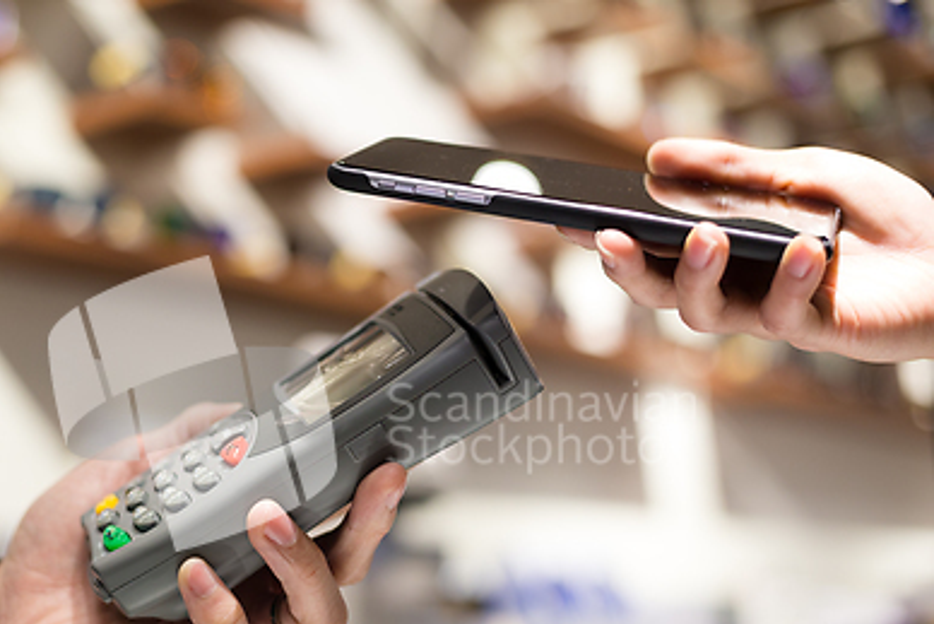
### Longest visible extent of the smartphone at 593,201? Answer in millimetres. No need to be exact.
About 153 mm.

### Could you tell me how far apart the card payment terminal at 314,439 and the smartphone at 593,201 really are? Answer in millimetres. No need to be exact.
Somewhere around 112 mm.

